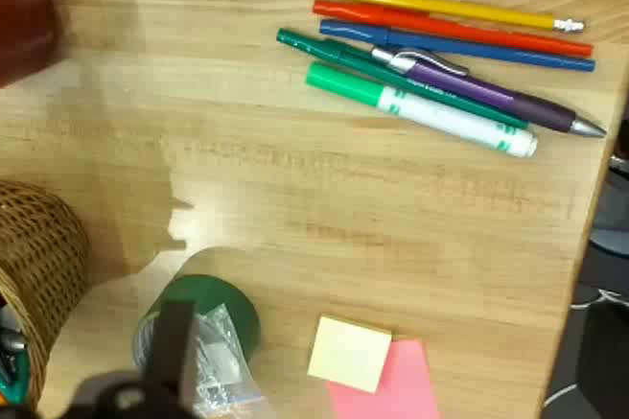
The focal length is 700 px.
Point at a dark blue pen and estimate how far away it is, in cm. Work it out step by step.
Position in the image: (352, 31)
Opposite edges: (321, 26), (593, 69)
Apparent span = √((593 − 321)² + (69 − 26)²) = 275 px
Physical span ≈ 15.1 cm
Depth = focal length × physical span ÷ apparent span = 700 × 15.1 ÷ 275 = 38.4 cm
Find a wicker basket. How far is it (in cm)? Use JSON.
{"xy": [19, 232], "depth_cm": 45.5}
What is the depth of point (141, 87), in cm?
45.6
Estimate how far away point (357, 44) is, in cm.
41.1
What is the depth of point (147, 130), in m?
0.47
